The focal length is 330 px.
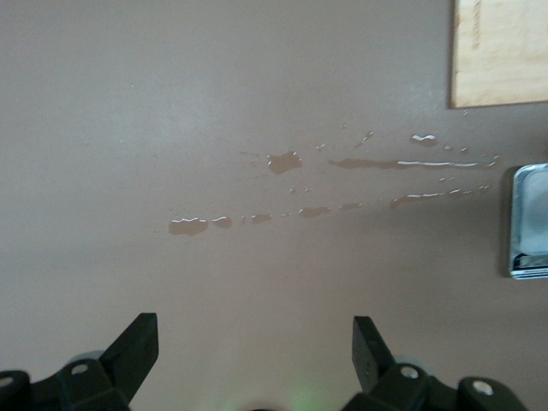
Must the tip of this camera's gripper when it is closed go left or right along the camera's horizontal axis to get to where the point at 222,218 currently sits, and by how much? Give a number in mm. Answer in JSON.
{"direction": "left", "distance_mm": 88}

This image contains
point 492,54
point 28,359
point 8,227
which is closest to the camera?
point 492,54

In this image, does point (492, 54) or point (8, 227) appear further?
point (8, 227)

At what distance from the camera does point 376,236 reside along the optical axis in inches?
23.52

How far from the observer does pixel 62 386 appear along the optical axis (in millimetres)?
97

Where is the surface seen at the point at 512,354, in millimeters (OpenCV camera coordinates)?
(460, 285, 642)

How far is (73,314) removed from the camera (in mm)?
651

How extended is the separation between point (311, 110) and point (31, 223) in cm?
55.0

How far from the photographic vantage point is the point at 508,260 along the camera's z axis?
23.52 inches

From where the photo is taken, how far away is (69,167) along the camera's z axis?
58.4 cm

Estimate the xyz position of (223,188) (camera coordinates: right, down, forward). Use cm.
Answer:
(-9.4, -3.6, 58.6)

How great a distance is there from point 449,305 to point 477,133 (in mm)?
318

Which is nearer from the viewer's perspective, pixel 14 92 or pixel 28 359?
pixel 14 92

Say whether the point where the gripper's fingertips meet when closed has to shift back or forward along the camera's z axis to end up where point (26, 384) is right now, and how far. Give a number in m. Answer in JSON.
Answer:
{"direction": "back", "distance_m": 0.066}

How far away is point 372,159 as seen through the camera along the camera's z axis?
56.7 cm

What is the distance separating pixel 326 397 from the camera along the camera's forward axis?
67.7 cm

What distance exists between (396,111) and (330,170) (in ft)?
0.478

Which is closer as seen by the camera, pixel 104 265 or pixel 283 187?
pixel 283 187

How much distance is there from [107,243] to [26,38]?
1.187 ft

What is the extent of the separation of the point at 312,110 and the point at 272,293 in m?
0.338

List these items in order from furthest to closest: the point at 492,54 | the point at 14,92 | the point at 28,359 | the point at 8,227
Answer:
1. the point at 28,359
2. the point at 8,227
3. the point at 14,92
4. the point at 492,54

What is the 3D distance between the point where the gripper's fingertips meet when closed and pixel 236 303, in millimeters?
490

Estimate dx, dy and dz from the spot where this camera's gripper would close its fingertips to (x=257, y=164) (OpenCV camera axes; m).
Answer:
(-0.023, -0.139, 0.410)

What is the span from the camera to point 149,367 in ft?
0.465

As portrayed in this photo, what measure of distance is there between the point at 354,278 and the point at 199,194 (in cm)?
32.1

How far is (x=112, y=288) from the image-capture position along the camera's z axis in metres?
0.636

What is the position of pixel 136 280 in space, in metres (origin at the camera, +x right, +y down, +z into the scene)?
(-0.267, 0.136, 0.631)
